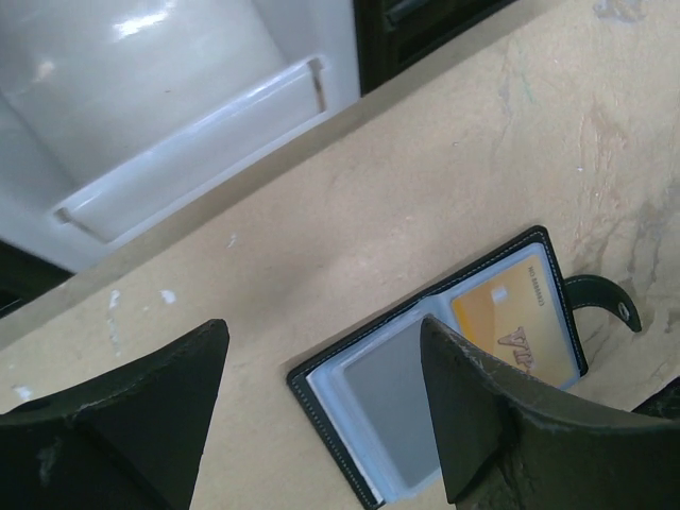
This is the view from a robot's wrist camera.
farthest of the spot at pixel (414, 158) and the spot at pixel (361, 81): the spot at pixel (414, 158)
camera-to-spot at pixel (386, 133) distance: 19.3cm
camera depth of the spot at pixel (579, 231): 23.7cm
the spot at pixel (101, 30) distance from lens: 15.3cm
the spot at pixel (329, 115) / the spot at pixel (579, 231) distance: 16.8cm
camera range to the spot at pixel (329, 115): 15.4cm
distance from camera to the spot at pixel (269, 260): 19.1cm
